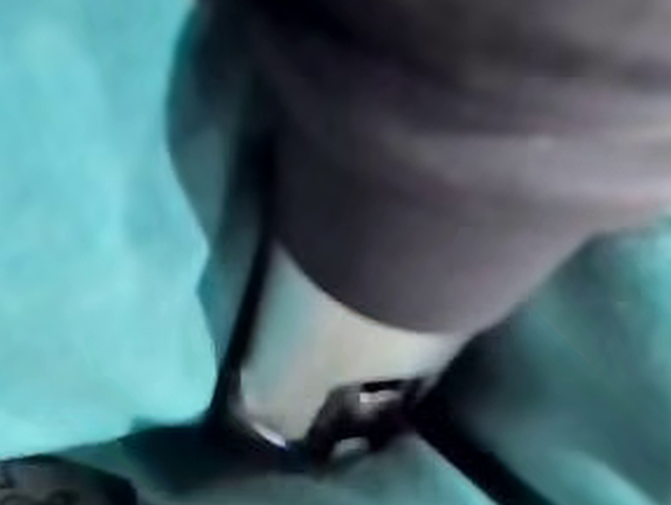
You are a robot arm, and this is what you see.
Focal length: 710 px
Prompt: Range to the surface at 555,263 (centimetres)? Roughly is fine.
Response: 7

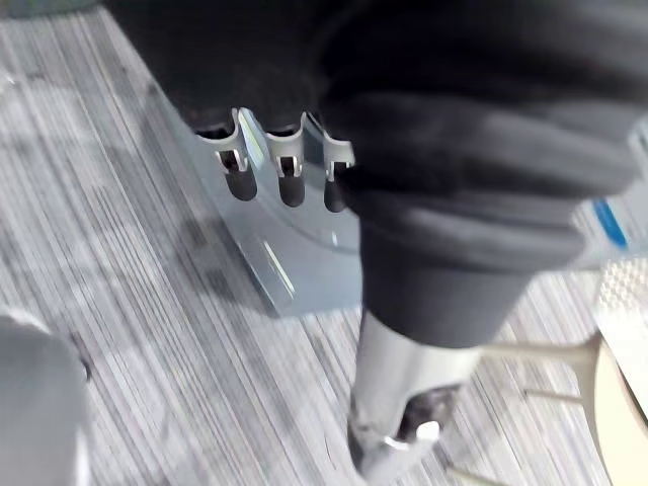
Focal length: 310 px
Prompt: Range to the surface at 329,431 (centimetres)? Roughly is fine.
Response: 67

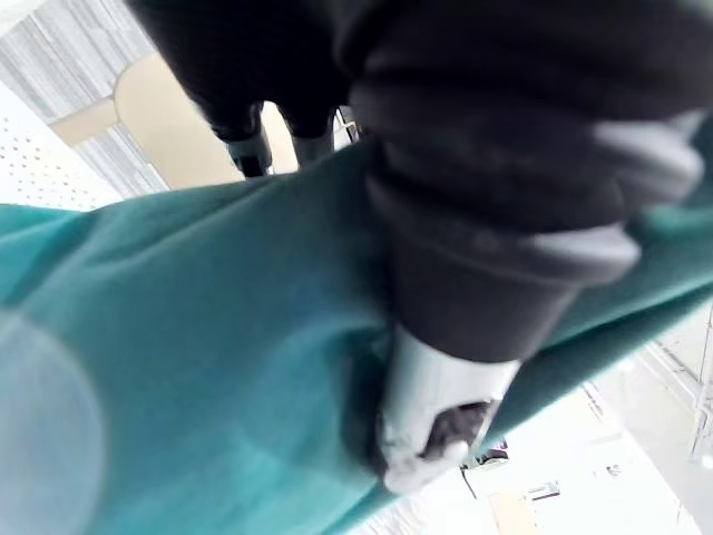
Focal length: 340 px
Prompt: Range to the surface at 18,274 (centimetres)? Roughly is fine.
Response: 8

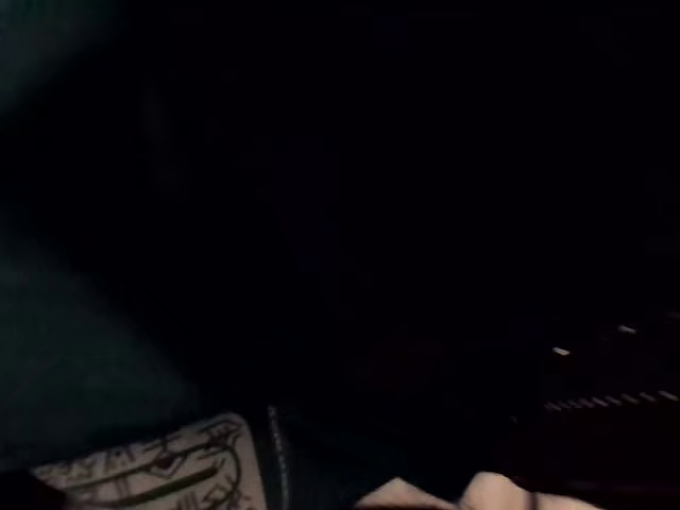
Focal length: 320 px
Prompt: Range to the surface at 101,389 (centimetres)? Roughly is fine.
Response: 6

